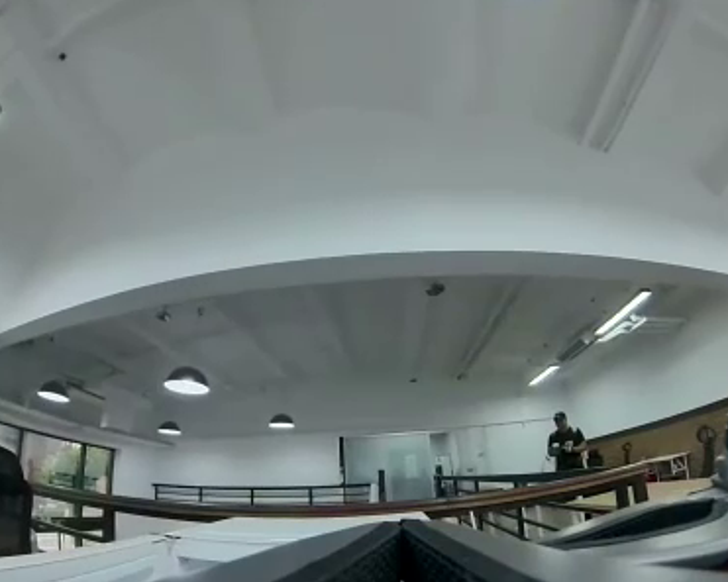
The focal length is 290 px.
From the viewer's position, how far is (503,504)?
0.792m

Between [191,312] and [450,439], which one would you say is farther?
[450,439]

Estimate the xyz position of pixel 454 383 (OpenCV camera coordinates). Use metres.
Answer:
(1.933, 1.922, 5.902)

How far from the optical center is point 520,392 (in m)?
5.610

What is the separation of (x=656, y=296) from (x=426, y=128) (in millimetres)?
3752

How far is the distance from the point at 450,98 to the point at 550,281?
271.2 cm

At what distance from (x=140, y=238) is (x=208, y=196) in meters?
0.557

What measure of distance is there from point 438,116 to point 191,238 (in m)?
2.003

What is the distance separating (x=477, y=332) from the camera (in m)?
4.861

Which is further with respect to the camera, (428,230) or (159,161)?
(159,161)

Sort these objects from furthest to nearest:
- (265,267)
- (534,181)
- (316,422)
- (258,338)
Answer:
1. (316,422)
2. (258,338)
3. (534,181)
4. (265,267)

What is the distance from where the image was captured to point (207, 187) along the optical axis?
2.095 meters

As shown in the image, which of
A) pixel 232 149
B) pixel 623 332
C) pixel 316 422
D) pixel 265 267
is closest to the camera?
pixel 265 267

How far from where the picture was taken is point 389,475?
5142 mm

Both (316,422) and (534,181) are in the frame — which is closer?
(534,181)

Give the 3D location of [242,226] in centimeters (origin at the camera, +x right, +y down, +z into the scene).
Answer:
(-71.9, -40.4, 177.3)

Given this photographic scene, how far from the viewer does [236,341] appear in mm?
4648

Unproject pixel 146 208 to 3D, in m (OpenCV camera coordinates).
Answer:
(-1.657, -0.709, 2.100)

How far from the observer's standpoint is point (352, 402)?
585.3 cm

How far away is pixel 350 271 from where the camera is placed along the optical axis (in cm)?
160.2

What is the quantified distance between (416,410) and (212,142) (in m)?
5.472

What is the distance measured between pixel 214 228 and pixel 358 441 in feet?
17.229

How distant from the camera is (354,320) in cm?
455.1
